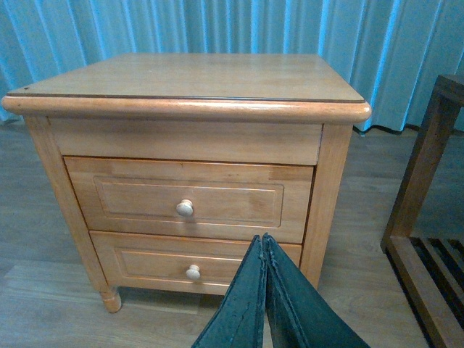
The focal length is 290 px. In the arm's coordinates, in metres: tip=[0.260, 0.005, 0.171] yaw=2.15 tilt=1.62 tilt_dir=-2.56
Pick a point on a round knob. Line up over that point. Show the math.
Round knob: at (184, 208)
Spot straight below the gripper: below the image
Error right in the image ≈ -0.085 m
Error up in the image ≈ 0.281 m
Image right, in the arm's axes = (cos(yaw), sin(yaw)) = (cos(2.15), sin(2.15)) = (-0.547, 0.837)
Image up, in the arm's axes = (-sin(yaw), cos(yaw)) = (-0.837, -0.547)
Move = error right * image right + error up * image up = -0.085 * (-0.547, 0.837) + 0.281 * (-0.837, -0.547) = (-0.189, -0.225) m
New position = tip + move = (0.260, 0.005) + (-0.189, -0.225) = (0.071, -0.220) m
Length of the move = sqrt((-0.189)^2 + (-0.225)^2) = 0.294 m
Lined up already (within 0.02 m)? 0.294 >= 0.02, so no
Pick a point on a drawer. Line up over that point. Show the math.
Drawer: at (241, 201)
Spot straight below the gripper: below the image
Error right in the image ≈ -0.001 m
Error up in the image ≈ 0.291 m
Image right, in the arm's axes = (cos(yaw), sin(yaw)) = (cos(2.15), sin(2.15)) = (-0.547, 0.837)
Image up, in the arm's axes = (-sin(yaw), cos(yaw)) = (-0.837, -0.547)
Move = error right * image right + error up * image up = -0.001 * (-0.547, 0.837) + 0.291 * (-0.837, -0.547) = (-0.243, -0.160) m
New position = tip + move = (0.260, 0.005) + (-0.243, -0.160) = (0.017, -0.155) m
Length of the move = sqrt((-0.243)^2 + (-0.160)^2) = 0.291 m
Lined up already (within 0.02 m)? 0.291 >= 0.02, so no
